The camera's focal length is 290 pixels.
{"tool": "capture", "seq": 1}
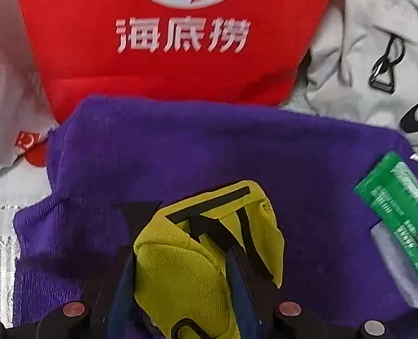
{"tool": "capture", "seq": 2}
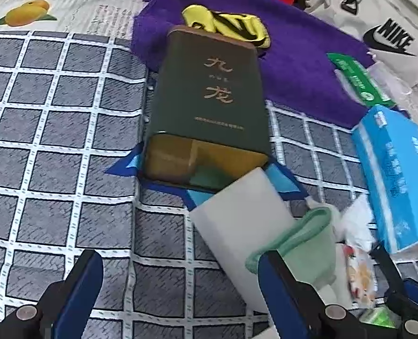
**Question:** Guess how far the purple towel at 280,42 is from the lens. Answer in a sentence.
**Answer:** The z-distance from the camera to the purple towel at 280,42 is 368 millimetres.

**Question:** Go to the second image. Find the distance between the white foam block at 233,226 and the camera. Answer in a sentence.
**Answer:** The distance between the lens and the white foam block at 233,226 is 162 millimetres.

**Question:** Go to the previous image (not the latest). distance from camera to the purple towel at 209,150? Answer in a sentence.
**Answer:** The purple towel at 209,150 appears at a camera distance of 236 millimetres.

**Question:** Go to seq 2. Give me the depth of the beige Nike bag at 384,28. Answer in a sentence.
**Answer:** The beige Nike bag at 384,28 has a depth from the camera of 404 millimetres.

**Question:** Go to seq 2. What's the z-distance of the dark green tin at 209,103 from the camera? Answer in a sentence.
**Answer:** Looking through the camera, the dark green tin at 209,103 is about 181 millimetres away.

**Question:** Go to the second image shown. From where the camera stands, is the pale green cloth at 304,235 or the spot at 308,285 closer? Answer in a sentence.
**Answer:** Of the pale green cloth at 304,235 and the spot at 308,285, the lower depth value goes to the spot at 308,285.

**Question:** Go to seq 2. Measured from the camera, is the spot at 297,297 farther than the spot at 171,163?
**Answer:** no

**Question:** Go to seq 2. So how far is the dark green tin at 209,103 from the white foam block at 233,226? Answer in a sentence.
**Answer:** The white foam block at 233,226 lies at a distance from the dark green tin at 209,103 of about 77 millimetres.

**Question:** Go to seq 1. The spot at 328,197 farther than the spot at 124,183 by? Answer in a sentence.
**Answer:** Along the optical axis, the spot at 328,197 is offset behind the spot at 124,183 by 39 millimetres.

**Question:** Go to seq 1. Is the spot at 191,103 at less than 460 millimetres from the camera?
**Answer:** yes

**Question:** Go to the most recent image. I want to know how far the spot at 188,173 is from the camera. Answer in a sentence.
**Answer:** Relative to the camera, the spot at 188,173 sits at a depth of 199 millimetres.

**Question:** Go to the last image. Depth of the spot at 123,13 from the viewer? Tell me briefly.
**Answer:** The spot at 123,13 is at a depth of 315 millimetres.

